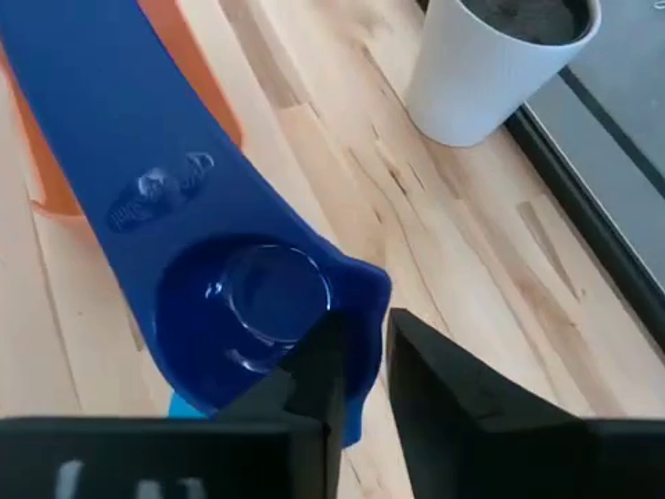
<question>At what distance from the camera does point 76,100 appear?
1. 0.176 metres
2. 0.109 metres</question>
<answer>2</answer>
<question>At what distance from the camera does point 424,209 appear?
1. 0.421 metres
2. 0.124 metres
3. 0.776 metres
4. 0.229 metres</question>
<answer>1</answer>
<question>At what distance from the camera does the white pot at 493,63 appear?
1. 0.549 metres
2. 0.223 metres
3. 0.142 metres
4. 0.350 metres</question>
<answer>4</answer>
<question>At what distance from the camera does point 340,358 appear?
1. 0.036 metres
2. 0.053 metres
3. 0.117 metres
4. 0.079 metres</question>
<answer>4</answer>
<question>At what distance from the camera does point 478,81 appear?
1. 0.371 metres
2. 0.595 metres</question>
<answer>1</answer>
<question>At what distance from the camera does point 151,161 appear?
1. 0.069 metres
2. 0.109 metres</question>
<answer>2</answer>
